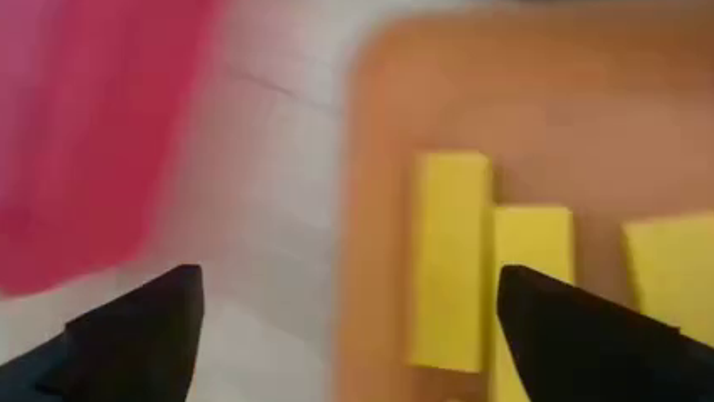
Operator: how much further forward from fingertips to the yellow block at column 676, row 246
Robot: 4.6 centimeters.
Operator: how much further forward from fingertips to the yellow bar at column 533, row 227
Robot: 6.1 centimeters.
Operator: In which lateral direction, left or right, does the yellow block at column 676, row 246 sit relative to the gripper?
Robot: Right.
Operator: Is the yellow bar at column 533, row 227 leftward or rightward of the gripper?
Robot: Right.
